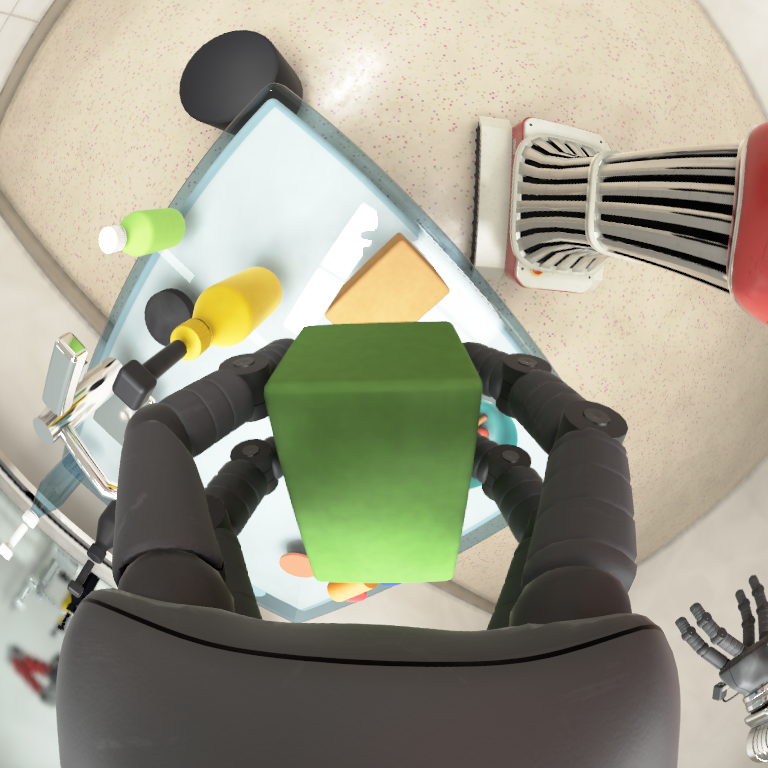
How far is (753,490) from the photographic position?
1611 millimetres

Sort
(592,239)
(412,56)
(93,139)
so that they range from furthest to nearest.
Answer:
(93,139) → (412,56) → (592,239)

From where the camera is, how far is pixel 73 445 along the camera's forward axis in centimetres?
34.5

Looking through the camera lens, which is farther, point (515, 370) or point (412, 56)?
point (412, 56)

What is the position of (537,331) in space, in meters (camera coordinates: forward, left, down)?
(1.304, -0.598, -0.205)

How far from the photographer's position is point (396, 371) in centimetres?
9.1

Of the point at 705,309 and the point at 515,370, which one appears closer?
the point at 515,370

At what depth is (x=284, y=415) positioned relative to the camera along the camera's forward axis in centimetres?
8.9

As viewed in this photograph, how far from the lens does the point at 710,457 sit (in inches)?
63.69

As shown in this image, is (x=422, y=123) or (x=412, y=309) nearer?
(x=412, y=309)

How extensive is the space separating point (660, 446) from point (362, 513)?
7.042 ft

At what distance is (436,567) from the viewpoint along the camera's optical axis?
4.74 inches

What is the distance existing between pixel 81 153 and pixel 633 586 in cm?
430.9

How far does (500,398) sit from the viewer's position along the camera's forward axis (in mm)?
110

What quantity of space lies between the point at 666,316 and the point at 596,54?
1.148 meters

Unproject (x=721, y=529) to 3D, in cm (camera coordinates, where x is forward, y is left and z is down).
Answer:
(168.7, -253.9, 109.5)

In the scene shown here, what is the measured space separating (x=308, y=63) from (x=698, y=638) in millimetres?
1696

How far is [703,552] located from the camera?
1.708 m

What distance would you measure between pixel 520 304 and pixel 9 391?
1.898m

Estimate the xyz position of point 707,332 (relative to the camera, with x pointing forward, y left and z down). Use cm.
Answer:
(125.4, -159.9, -25.5)

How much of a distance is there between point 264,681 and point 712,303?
2.016 m

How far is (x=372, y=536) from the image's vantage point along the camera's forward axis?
4.38 inches

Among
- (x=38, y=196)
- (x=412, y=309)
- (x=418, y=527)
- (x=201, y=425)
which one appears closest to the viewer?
(x=201, y=425)
